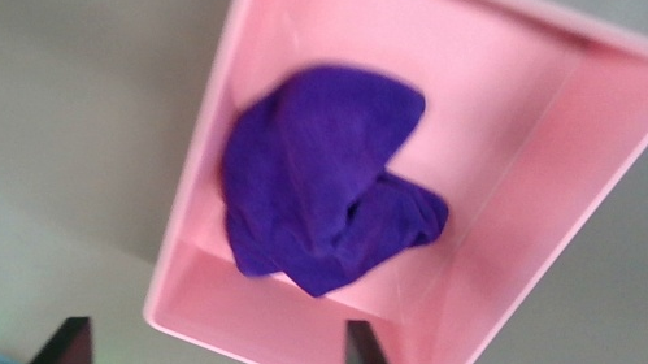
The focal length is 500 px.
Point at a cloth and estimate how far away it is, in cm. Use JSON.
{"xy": [318, 211], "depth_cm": 38.1}
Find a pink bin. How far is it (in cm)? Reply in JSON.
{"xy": [548, 99], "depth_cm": 37.4}
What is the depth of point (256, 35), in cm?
37.3
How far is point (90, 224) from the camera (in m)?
0.502
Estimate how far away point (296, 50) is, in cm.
39.0
